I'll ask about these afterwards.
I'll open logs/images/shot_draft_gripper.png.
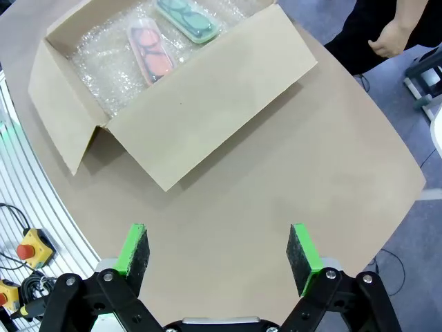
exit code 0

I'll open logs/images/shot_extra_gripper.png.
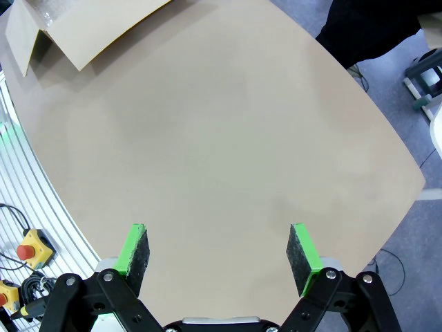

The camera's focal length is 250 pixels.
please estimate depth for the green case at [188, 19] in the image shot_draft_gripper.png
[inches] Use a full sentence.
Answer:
Measured from the camera, the green case at [188, 19] in the image shot_draft_gripper.png is 16.6in away.
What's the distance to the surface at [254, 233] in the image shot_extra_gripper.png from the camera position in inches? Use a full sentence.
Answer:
Along the camera's viewing axis, the surface at [254, 233] in the image shot_extra_gripper.png is 16.1in out.
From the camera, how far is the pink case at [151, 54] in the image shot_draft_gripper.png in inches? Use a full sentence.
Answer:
The pink case at [151, 54] in the image shot_draft_gripper.png lies at roughly 17.0in from the camera.
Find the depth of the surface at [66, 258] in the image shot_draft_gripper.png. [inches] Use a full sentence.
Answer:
The distance between the lens and the surface at [66, 258] in the image shot_draft_gripper.png is 21.2in.
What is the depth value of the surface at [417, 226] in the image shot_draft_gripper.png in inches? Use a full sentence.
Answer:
The surface at [417, 226] in the image shot_draft_gripper.png lies at roughly 48.2in from the camera.
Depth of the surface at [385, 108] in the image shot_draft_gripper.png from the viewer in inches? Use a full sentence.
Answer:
From where the picture was taken, the surface at [385, 108] in the image shot_draft_gripper.png is about 52.1in away.
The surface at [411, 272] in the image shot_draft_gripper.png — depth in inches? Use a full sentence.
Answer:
The estimated depth of the surface at [411, 272] in the image shot_draft_gripper.png from the camera is 46.8in.
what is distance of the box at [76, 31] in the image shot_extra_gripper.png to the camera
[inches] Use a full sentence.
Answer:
The distance between the lens and the box at [76, 31] in the image shot_extra_gripper.png is 14.8in.
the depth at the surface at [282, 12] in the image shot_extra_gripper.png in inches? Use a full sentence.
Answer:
The surface at [282, 12] in the image shot_extra_gripper.png sits 18.1in from the camera.
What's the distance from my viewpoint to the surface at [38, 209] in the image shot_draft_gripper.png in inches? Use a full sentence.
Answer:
Looking through the camera, the surface at [38, 209] in the image shot_draft_gripper.png is about 21.6in away.
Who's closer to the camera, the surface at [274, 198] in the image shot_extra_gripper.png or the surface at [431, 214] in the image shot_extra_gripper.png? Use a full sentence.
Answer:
Comparing the surface at [274, 198] in the image shot_extra_gripper.png with the surface at [431, 214] in the image shot_extra_gripper.png, the nearer to the camera is the surface at [274, 198] in the image shot_extra_gripper.png.
